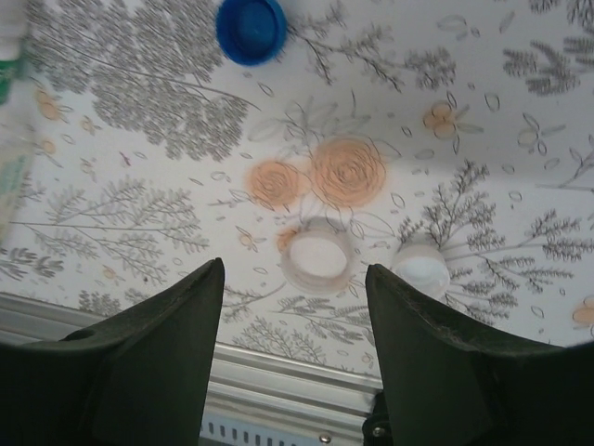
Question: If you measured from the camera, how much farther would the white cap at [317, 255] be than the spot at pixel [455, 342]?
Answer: 14.3 centimeters.

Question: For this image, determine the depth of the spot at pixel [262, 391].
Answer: 29.7 centimeters.

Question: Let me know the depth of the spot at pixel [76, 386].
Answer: 5.3 centimeters.

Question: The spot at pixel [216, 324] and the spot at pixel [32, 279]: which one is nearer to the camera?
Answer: The spot at pixel [216, 324].

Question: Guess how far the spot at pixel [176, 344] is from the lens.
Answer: 9.1 centimeters.

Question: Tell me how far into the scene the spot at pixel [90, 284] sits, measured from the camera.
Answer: 27.9 centimeters.

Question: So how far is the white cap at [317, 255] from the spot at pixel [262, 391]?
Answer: 15.3 centimeters.

